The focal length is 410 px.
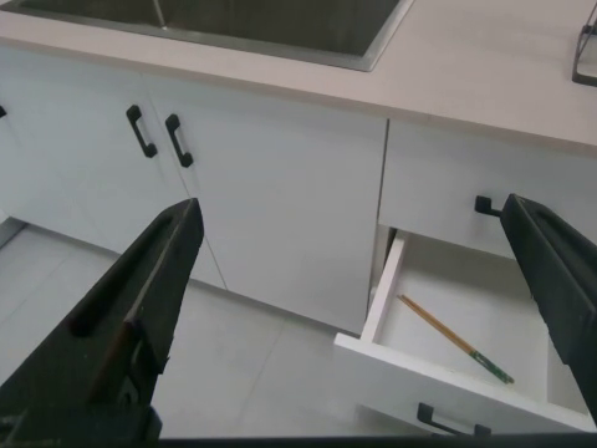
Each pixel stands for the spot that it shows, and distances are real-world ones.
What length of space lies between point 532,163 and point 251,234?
52.6 centimetres

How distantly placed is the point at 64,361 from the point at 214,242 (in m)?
0.861

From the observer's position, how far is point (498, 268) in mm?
794

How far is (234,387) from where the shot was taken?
1038 mm

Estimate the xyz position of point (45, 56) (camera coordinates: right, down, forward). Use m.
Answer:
(-0.401, -0.265, 0.680)

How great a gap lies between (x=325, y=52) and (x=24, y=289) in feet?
3.785

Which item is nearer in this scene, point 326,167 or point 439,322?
point 326,167

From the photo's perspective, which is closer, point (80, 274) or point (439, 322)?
point (439, 322)

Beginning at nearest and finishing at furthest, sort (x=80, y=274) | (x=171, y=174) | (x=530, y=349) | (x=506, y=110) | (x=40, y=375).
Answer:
(x=40, y=375)
(x=506, y=110)
(x=530, y=349)
(x=171, y=174)
(x=80, y=274)

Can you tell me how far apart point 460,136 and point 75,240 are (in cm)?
124.3

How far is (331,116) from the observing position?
541mm

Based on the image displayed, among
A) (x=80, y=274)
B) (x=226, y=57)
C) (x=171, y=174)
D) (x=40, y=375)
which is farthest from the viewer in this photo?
(x=80, y=274)

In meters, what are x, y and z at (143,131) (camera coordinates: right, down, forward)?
(-0.263, -0.158, 0.719)

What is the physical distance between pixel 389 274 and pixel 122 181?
22.79 inches

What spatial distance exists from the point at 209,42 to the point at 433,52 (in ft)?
1.061

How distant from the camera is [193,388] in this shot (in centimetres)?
104.4

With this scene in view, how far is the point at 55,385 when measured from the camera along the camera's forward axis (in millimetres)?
72

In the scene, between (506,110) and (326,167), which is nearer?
(506,110)

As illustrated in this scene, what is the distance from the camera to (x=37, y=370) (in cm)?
7.5

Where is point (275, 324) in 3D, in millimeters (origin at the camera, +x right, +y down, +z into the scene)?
(-65, 270, 1128)

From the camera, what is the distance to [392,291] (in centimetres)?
72.1

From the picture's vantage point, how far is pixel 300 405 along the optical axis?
39.39 inches

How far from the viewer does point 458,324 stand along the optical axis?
28.74 inches
